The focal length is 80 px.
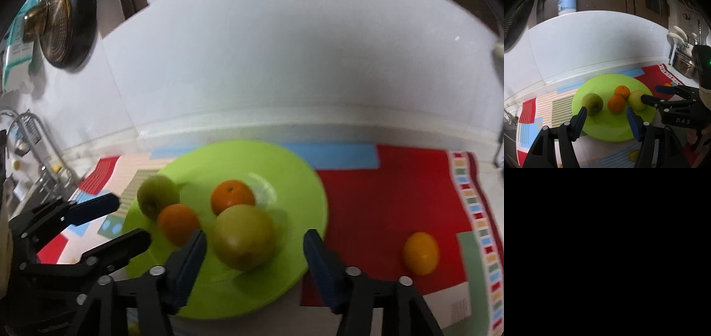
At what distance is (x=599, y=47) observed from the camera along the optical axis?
0.23 m

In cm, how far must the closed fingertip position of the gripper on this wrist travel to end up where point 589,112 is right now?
4.7

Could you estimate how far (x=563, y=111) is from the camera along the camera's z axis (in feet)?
0.62

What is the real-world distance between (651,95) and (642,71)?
0.15 metres

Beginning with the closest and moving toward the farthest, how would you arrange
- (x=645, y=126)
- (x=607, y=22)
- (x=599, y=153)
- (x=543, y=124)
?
1. (x=645, y=126)
2. (x=599, y=153)
3. (x=543, y=124)
4. (x=607, y=22)

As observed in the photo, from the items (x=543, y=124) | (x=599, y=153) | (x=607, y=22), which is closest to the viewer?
(x=599, y=153)

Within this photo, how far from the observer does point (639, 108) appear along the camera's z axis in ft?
0.52

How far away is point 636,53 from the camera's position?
0.30 m

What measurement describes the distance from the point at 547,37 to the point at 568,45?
0.07m

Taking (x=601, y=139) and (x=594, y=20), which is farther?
(x=594, y=20)

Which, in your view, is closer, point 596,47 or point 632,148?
point 632,148

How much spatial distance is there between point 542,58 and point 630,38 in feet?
1.00

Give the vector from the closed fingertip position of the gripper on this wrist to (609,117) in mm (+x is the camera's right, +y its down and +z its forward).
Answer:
(7, 34, 43)

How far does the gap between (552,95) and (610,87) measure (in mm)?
200

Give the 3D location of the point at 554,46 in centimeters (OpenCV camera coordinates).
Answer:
(-15.1, -12.0, 16.8)

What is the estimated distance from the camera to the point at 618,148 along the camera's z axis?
12.3 centimetres

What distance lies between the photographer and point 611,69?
0.28m

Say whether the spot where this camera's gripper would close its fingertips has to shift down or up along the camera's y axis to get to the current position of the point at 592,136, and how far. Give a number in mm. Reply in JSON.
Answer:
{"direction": "down", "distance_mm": 56}

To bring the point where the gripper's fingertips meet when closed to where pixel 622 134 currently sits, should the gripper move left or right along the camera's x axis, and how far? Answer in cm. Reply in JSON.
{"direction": "right", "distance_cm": 3.1}

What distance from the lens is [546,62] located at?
18.6 cm

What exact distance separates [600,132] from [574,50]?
0.749 ft

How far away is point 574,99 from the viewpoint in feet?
0.65

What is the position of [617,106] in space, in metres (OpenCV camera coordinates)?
(0.022, 0.040, 0.166)

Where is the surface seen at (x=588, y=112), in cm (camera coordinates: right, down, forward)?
(-3.7, 5.2, 15.8)

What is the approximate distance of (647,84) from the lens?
26.2 cm

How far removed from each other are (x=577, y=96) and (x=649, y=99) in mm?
177
